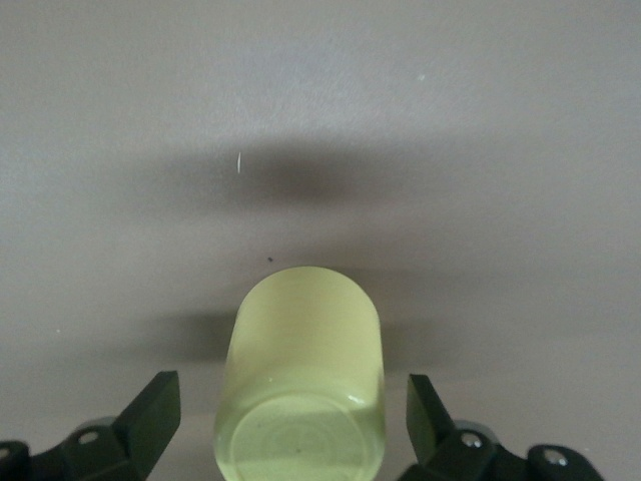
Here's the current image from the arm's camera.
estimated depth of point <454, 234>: 19.3 cm
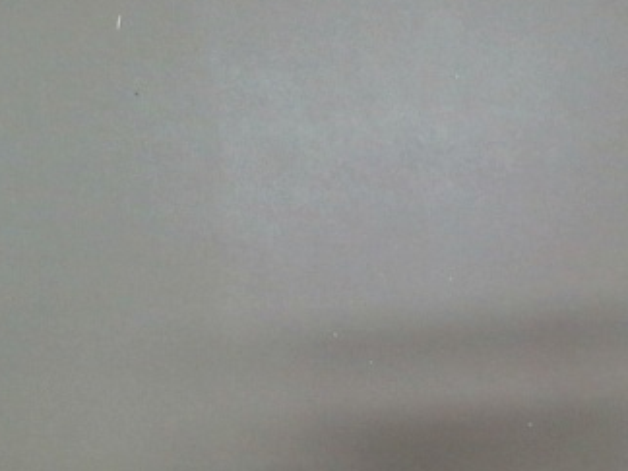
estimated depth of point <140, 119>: 55.2 cm
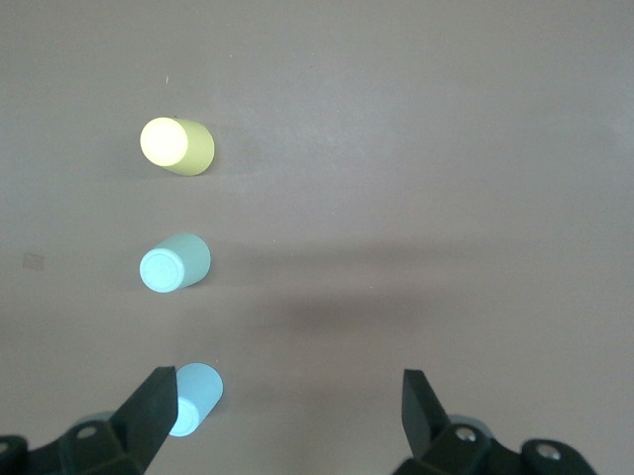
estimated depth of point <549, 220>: 53.9 cm
